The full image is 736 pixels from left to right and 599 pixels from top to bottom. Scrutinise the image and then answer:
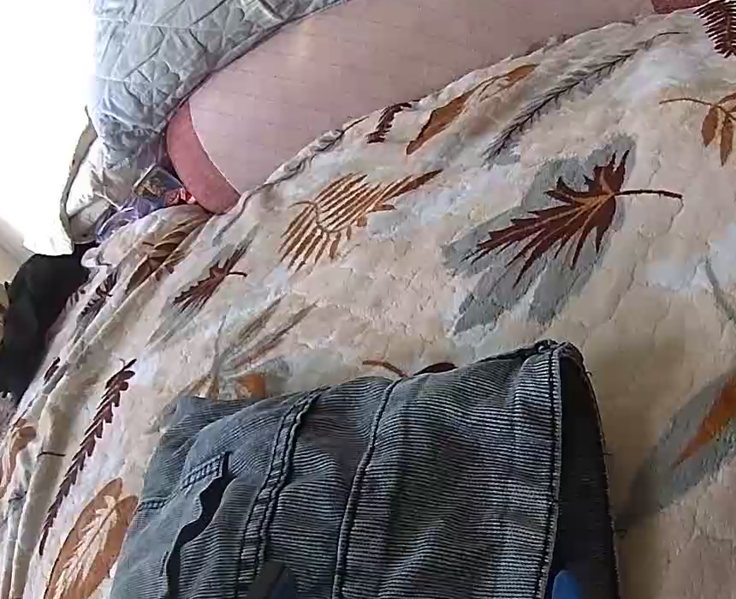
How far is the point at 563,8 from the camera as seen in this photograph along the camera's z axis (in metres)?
0.53

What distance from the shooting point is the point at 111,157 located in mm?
762

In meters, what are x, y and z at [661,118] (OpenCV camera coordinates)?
(0.191, -0.136, 0.306)

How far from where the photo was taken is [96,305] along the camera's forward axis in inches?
29.92

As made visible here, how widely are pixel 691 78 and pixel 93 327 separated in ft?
2.43

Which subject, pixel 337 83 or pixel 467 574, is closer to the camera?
pixel 467 574

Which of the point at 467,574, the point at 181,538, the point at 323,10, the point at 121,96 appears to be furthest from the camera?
the point at 121,96

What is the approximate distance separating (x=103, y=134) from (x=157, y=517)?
70.2 cm

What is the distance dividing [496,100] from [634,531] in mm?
404

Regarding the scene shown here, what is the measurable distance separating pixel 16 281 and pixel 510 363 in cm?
103.2

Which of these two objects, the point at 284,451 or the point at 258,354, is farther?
the point at 258,354

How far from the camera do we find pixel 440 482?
16.0cm

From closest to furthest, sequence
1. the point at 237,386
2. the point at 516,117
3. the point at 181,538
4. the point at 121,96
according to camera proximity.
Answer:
the point at 181,538
the point at 237,386
the point at 516,117
the point at 121,96

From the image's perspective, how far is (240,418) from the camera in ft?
0.78

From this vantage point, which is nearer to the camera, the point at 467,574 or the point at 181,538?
the point at 467,574

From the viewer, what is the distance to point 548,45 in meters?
0.52

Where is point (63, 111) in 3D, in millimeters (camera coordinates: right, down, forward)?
(-674, -461, 990)

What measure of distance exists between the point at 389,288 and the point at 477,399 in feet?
0.58

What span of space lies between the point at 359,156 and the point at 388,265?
235 millimetres

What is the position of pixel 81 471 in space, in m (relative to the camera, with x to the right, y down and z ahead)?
(-0.283, 0.148, 0.438)

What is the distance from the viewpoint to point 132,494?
34.8 centimetres

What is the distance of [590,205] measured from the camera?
0.945ft

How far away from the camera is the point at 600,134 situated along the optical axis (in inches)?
13.12
